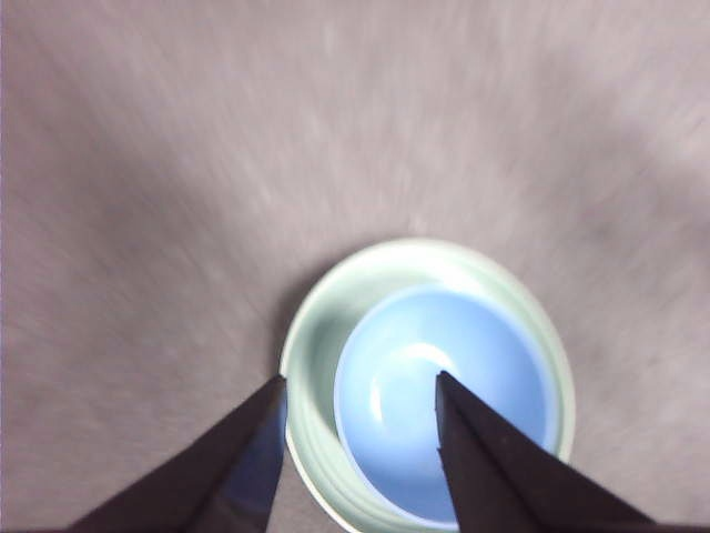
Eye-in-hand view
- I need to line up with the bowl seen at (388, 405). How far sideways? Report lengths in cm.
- right by 1.6 centimetres
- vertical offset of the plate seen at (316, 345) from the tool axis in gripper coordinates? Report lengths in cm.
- down by 9.3 centimetres
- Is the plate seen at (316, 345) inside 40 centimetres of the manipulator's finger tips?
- yes
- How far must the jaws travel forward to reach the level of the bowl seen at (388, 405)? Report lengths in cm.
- 17.8 centimetres
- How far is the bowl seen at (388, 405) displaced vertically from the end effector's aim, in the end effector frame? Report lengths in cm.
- down by 13.4 centimetres
